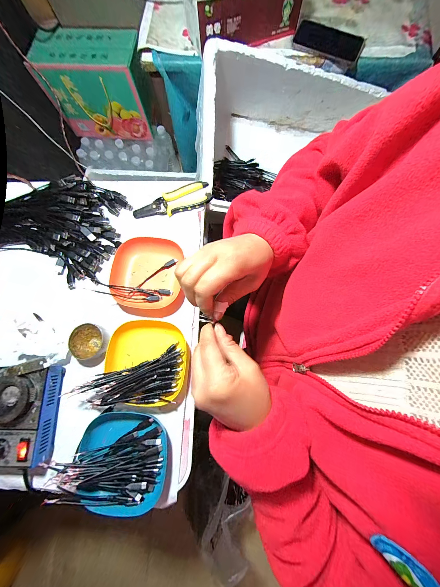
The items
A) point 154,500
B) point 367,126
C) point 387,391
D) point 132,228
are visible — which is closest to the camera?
point 387,391

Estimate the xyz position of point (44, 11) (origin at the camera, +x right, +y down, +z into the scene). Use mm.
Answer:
(-525, -843, 636)

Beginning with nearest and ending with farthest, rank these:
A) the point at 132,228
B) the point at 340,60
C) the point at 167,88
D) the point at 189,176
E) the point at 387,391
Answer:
1. the point at 387,391
2. the point at 132,228
3. the point at 340,60
4. the point at 167,88
5. the point at 189,176

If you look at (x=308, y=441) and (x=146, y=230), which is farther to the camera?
(x=146, y=230)

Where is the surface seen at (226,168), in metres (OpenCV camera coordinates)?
(0.020, -0.369, 0.629)

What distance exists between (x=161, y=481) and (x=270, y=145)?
92.3cm

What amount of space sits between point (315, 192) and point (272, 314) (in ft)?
0.632

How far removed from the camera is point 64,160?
0.762 meters

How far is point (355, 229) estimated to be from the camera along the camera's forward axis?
8.05 inches

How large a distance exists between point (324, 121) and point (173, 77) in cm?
44.8

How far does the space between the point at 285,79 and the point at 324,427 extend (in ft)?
2.340

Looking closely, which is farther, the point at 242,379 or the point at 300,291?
the point at 300,291

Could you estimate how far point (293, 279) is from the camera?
0.277 metres

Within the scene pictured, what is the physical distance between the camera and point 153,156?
86.2cm

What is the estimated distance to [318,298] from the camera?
0.240m

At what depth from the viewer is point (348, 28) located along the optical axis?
52.6 cm

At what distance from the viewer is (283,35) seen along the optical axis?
0.517 meters

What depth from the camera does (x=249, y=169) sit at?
2.032ft

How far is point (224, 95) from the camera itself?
573 millimetres

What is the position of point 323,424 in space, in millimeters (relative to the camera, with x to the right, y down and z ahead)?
(101, 128, 207)

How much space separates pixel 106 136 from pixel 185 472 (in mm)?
1112

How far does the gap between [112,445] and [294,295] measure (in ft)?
1.244

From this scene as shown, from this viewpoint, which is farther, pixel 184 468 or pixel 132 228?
pixel 132 228
